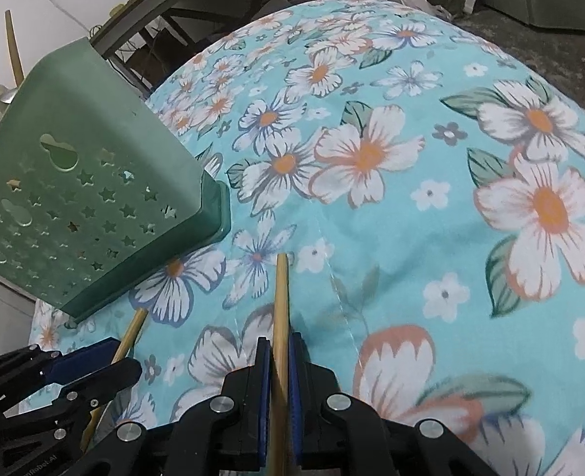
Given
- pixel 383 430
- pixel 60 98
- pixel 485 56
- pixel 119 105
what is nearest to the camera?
pixel 383 430

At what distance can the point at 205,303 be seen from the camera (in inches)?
5.78

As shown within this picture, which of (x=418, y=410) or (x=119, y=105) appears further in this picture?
(x=119, y=105)

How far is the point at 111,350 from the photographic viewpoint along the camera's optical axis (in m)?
0.16

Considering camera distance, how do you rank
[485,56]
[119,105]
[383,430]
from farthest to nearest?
[485,56], [119,105], [383,430]

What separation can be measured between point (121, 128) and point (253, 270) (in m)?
0.10

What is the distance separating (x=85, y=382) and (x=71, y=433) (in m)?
0.04

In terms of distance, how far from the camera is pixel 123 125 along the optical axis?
12.1cm

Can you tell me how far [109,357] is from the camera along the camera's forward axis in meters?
0.16

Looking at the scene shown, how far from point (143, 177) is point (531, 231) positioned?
6.95 inches

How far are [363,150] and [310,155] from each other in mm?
32

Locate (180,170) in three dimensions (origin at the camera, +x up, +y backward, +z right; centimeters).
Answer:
(3.9, -15.9, -6.2)

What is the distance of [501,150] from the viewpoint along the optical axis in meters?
0.11

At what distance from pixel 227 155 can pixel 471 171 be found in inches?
6.58

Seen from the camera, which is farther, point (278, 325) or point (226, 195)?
point (226, 195)

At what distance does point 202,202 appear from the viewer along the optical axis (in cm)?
16.7

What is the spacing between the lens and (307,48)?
0.854 feet

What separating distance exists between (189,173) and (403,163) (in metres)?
0.12

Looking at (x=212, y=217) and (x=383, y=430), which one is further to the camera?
(x=212, y=217)

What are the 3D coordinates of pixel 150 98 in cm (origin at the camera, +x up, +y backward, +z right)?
(24.8, -43.7, -23.7)

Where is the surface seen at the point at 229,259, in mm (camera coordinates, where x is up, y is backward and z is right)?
(-11, -157, -33)

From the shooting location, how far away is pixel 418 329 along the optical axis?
9.4 cm

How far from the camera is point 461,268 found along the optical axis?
9.8cm
